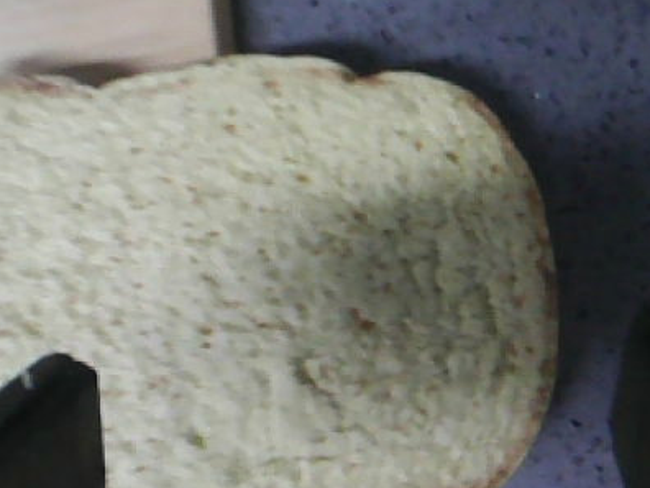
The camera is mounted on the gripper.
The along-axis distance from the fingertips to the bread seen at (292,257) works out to 70mm.
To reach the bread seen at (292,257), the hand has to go left.
